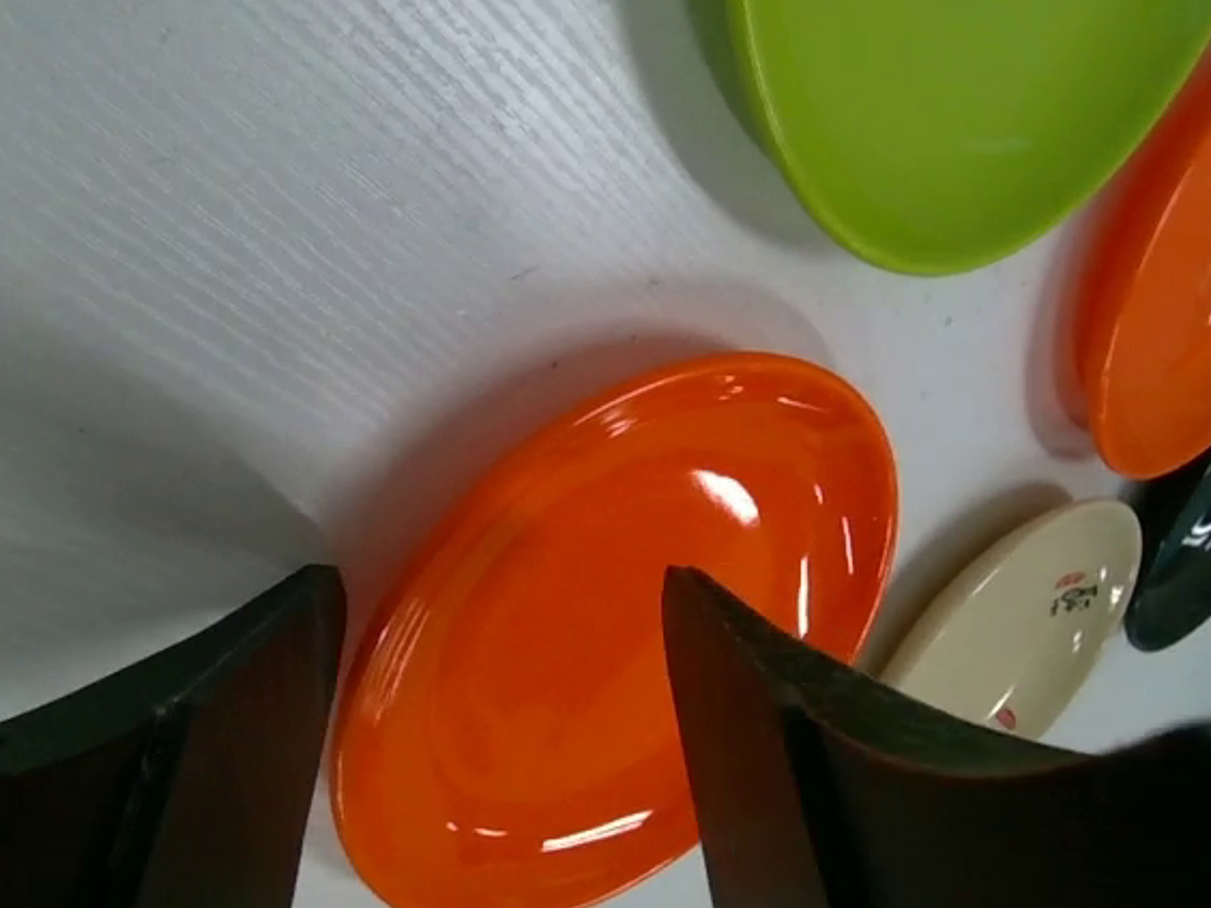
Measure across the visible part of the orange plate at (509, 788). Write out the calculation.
Physical size ≈ 14.6 cm
Edges: (384, 899), (831, 374)
Size in the image = √((831 − 384)² + (899 − 374)²) = 690 px
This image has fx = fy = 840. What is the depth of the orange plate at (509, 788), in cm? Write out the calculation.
Depth = focal length × physical size ÷ size in the image = 840 × 14.6 ÷ 690 = 17.8 cm
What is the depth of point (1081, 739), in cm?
44.8
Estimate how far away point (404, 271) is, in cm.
13.1
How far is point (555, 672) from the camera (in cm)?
18.7
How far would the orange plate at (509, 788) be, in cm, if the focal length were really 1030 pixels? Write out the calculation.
Depth = focal length × physical size ÷ size in the image = 1030 × 14.6 ÷ 690 = 21.8 cm
